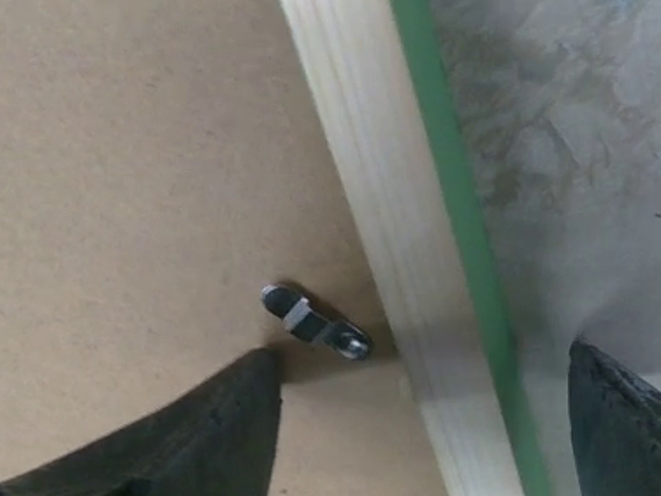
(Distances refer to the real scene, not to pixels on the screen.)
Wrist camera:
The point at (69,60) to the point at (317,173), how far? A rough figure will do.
2 in
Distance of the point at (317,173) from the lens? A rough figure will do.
5 in
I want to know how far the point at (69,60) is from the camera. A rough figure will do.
6 in
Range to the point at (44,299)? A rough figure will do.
7 in
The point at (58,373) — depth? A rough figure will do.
7 in
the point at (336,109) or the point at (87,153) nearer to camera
the point at (336,109)
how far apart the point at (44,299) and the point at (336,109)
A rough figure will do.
3 in
